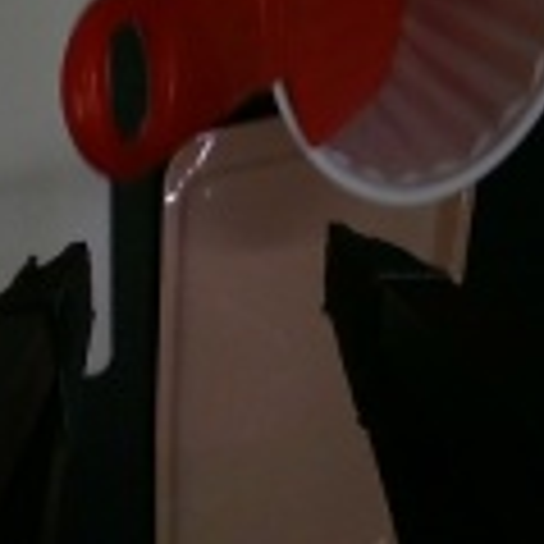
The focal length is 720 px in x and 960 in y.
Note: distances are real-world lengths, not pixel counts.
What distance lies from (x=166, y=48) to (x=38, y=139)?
17.4cm

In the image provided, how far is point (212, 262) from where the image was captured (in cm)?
33.4

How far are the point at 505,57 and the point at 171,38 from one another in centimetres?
14.4

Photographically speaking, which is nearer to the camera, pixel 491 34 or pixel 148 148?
pixel 148 148

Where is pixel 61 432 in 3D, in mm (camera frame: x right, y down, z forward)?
(-36, 21, 121)

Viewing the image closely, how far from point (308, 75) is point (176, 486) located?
0.22 meters

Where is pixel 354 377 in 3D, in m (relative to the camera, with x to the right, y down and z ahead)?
(0.015, 0.014, 0.136)

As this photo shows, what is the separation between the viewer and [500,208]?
0.38 meters

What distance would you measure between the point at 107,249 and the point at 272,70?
15.7 centimetres

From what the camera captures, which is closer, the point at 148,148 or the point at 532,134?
the point at 148,148

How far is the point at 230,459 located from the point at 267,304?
68mm

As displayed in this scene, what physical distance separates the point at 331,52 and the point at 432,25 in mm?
68

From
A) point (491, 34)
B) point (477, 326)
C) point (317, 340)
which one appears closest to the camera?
point (477, 326)

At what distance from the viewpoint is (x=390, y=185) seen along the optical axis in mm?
221

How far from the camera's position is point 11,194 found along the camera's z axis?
287 millimetres

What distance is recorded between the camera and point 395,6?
26.8cm

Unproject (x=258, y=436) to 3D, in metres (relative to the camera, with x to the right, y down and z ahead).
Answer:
(-0.008, 0.063, 0.379)

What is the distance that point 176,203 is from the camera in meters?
0.31

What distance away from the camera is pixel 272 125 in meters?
0.32

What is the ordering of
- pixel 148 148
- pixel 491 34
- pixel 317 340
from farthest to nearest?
pixel 317 340, pixel 491 34, pixel 148 148

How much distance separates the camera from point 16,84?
0.27 m

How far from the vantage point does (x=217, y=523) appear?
0.39 metres

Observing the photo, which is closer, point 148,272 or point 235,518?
point 148,272
